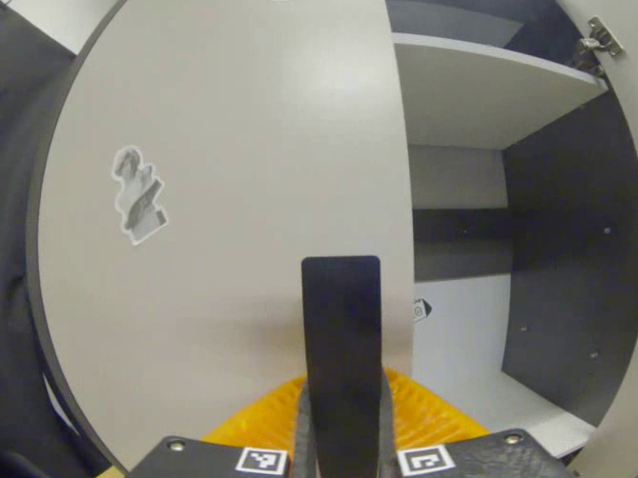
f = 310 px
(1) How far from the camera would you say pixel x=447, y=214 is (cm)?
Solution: 42.8cm
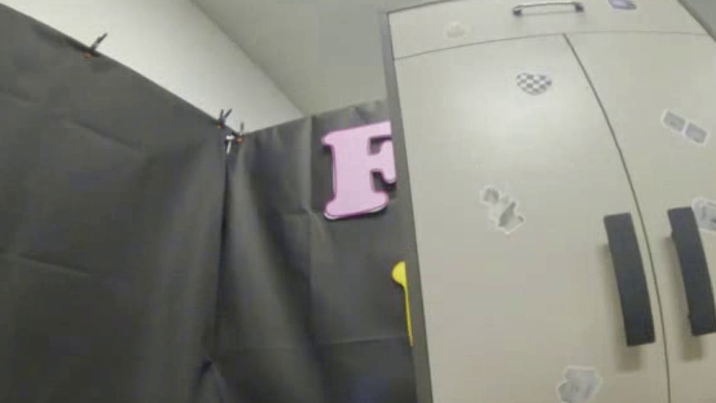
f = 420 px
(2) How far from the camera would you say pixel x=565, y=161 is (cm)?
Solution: 44.0cm
